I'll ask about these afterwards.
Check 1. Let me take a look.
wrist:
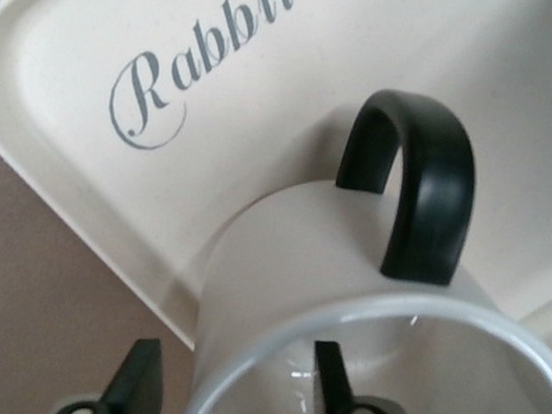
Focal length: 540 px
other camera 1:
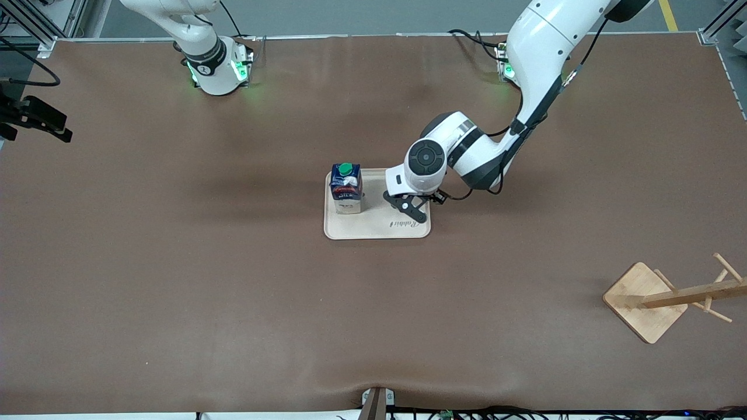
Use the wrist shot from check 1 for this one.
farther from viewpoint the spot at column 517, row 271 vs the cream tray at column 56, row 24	the spot at column 517, row 271
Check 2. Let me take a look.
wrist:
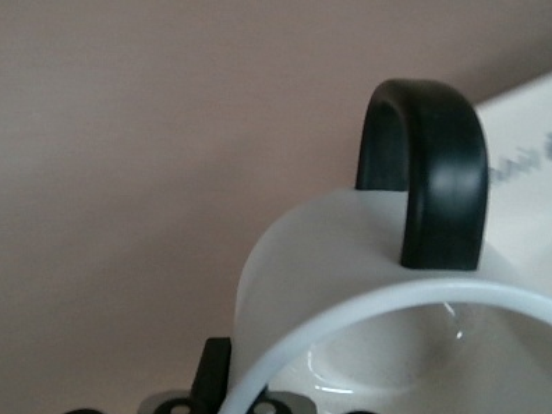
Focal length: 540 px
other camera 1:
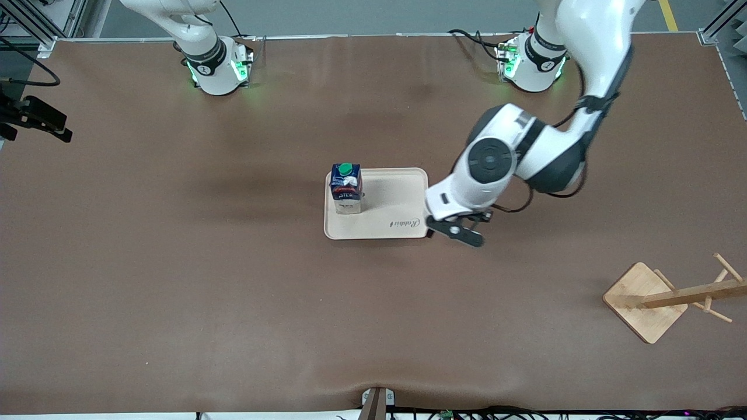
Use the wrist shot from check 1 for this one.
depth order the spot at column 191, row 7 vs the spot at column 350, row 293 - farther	the spot at column 191, row 7
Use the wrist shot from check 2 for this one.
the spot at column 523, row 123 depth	32.1 cm
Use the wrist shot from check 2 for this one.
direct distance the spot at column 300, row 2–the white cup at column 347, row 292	23.7 cm
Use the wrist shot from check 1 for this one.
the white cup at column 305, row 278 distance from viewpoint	12.2 cm
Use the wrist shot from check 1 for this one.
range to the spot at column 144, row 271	19.2 cm
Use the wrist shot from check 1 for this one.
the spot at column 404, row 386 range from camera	19.8 cm
